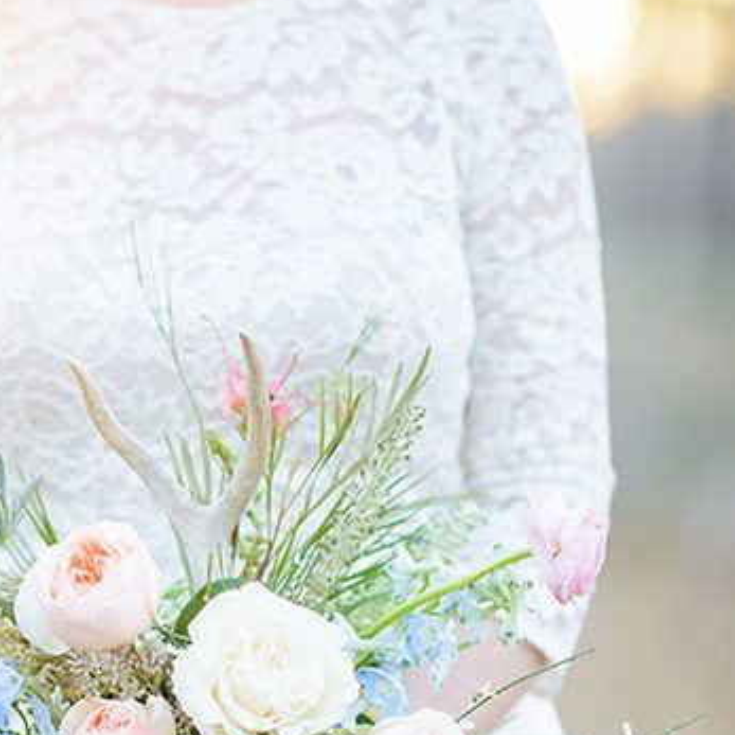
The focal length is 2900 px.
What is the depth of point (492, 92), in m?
2.117
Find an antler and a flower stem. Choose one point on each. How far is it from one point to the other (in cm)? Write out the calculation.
Antler: at (176, 496), depth: about 163.6 cm
Flower stem: at (441, 592), depth: about 159.6 cm
Gap across the image: about 15.6 cm
Depth gap = 163.6 - 159.6 = 4.0 cm
Straight-line distance = sqrt(gap across the image^2 + depth gap^2) = sqrt(15.6^2 + 4.0^2) = 16.1 cm
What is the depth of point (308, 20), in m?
2.157
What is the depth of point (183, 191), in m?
2.130
